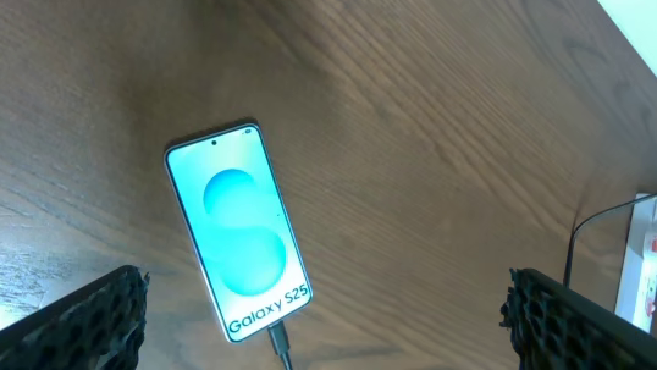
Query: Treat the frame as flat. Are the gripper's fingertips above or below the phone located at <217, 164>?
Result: In the frame, the gripper's fingertips are below the phone located at <217, 164>.
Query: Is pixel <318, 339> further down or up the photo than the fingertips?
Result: In the photo, pixel <318, 339> appears further down.
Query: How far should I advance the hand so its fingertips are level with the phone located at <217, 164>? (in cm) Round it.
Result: For the fingertips to be even with the phone located at <217, 164>, the arm must advance 17 centimeters.
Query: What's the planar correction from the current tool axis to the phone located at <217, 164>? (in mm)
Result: Aligning the claw with the phone located at <217, 164> in gripper coordinates takes 75 millimeters to the left and 58 millimeters down.
